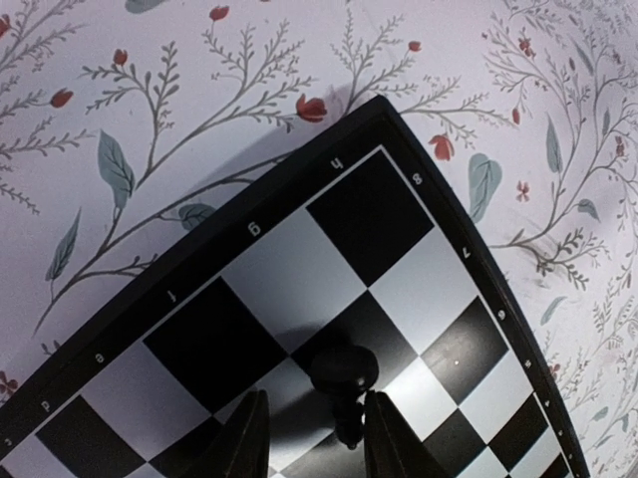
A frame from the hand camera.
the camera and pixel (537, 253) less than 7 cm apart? no
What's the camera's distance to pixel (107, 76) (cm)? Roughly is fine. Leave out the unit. 10
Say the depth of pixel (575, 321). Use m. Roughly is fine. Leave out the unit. 0.15
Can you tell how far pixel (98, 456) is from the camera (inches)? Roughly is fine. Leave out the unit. 3
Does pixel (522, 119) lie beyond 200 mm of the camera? no
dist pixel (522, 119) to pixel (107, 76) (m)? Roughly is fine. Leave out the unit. 0.19
